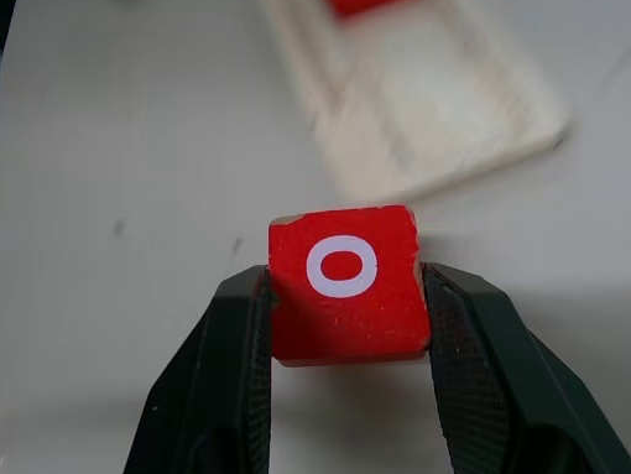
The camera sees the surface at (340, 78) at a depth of 14.2 cm.
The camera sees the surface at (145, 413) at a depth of 6.3 cm.
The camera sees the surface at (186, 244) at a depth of 13.1 cm.
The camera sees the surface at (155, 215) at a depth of 13.6 cm.
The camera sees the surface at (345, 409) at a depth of 10.2 cm.
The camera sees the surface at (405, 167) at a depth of 12.6 cm.
